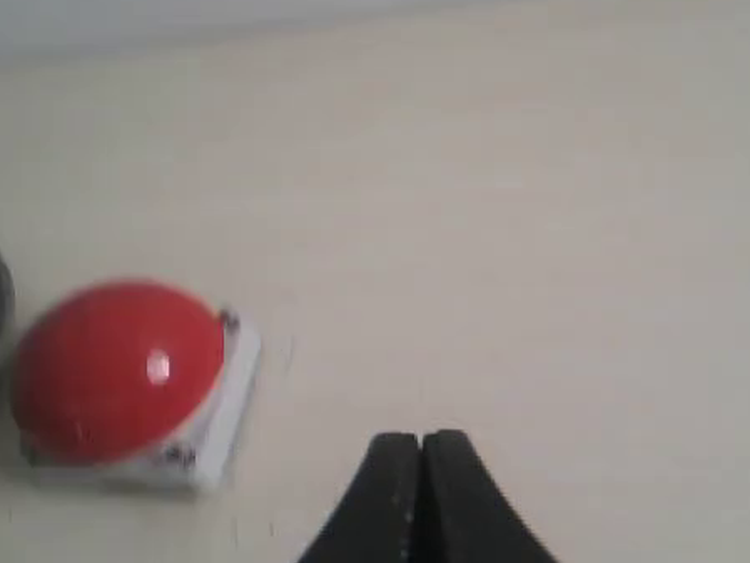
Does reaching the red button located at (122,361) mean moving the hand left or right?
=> left
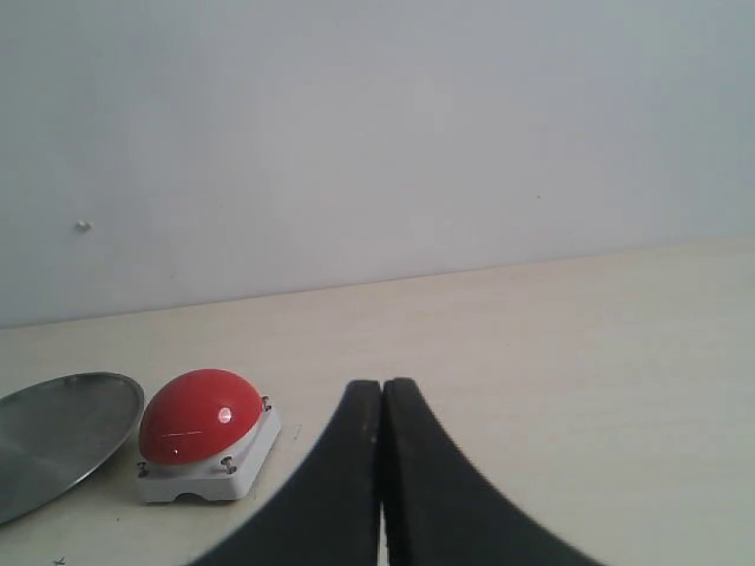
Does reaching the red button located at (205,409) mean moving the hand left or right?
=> left
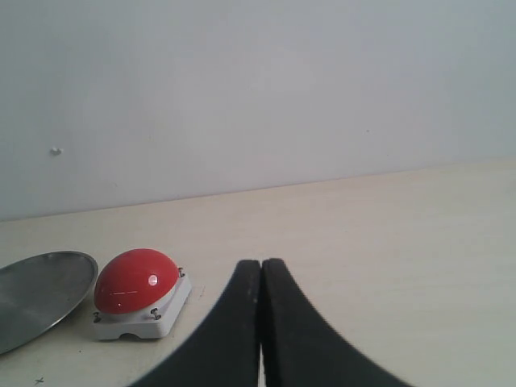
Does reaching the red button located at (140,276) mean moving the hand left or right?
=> left
